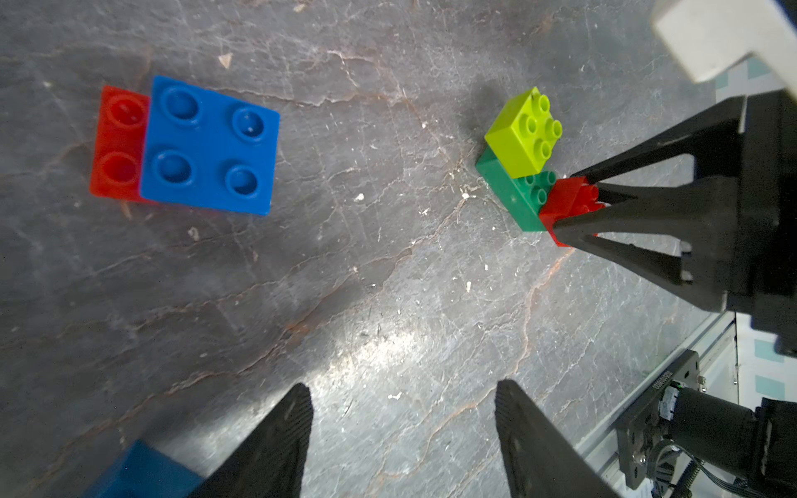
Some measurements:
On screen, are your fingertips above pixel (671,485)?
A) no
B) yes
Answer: B) yes
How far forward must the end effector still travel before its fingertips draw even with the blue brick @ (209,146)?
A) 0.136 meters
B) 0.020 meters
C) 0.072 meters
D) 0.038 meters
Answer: B) 0.020 meters
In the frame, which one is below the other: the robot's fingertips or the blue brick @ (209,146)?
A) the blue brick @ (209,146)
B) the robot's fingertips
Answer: B) the robot's fingertips
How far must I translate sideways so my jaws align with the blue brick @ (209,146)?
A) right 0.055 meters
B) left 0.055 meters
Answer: B) left 0.055 meters
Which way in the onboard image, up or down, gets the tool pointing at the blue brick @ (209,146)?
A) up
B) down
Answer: A) up
